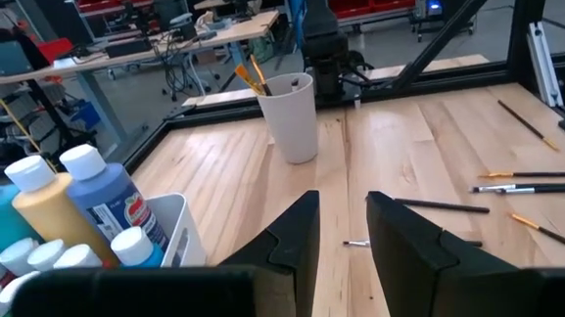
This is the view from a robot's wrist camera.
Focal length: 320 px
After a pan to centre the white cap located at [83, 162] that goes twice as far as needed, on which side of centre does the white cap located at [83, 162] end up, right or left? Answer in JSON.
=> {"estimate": "right"}
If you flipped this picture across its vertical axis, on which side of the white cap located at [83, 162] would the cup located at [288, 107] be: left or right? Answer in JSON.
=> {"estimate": "left"}
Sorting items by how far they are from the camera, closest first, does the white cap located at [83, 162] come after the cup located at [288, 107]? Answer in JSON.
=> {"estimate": "no"}
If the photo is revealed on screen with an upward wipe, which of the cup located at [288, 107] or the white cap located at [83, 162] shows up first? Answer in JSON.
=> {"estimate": "the white cap"}
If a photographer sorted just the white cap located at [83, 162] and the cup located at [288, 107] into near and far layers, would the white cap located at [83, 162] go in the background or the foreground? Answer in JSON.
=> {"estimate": "the foreground"}
